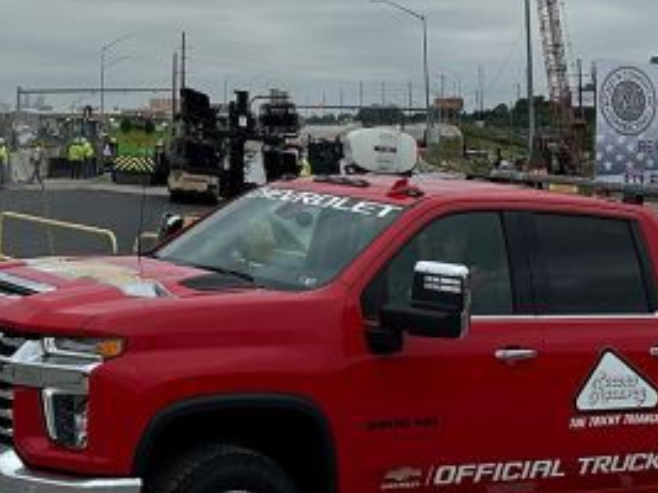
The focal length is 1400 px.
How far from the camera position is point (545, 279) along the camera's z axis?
241 inches

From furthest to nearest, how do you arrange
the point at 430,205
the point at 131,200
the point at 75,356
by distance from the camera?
1. the point at 131,200
2. the point at 430,205
3. the point at 75,356

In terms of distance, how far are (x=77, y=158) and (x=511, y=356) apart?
50.9 m

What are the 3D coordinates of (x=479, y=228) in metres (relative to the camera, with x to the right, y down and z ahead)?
(0.64, -0.08, 6.04)

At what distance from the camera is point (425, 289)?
518 cm

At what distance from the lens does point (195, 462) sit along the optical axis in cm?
517

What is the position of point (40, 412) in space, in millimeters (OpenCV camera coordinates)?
(-1034, 596, 4982)

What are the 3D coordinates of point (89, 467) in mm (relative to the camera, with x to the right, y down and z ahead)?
(-847, 780, 4940)

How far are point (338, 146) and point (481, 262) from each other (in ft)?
49.1

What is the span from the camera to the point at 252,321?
5.27 m

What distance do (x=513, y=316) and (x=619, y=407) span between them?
2.10ft

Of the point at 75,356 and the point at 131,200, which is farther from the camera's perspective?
the point at 131,200

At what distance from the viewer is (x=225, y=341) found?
5199 millimetres

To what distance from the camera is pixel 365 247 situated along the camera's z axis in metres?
5.69

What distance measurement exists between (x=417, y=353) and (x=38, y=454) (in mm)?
1546

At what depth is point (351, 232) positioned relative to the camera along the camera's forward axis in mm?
5863

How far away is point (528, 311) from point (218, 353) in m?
1.51

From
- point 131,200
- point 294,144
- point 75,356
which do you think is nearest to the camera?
point 75,356

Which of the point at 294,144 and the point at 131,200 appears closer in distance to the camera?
the point at 294,144

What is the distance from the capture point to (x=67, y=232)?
2448cm

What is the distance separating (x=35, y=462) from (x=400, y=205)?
1.89 metres

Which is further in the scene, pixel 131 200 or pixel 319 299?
pixel 131 200

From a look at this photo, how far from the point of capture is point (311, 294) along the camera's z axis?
5479mm
